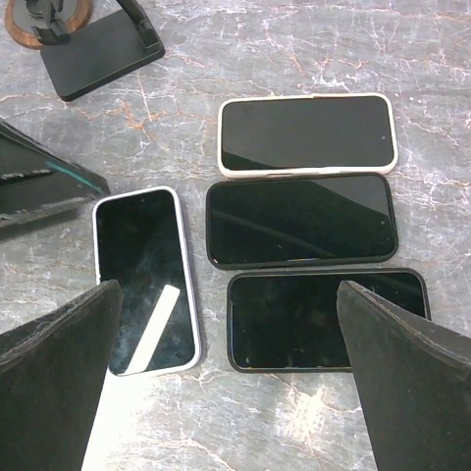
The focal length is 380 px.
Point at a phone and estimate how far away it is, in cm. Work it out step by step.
Pixel: (144, 280)
Edge pixels: (134, 192), (159, 373)
Apparent span = sqrt((159 - 134)^2 + (373 - 192)^2) = 183 px
Real span ≈ 14.9 cm
Distance = focal length * real span / apparent span = 380 * 14.9 / 183 = 30.9 cm
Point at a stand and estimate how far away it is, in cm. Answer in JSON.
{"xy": [98, 44], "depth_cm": 38.1}
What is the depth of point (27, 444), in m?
0.083
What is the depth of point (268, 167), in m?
0.325
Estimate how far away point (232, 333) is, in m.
0.292
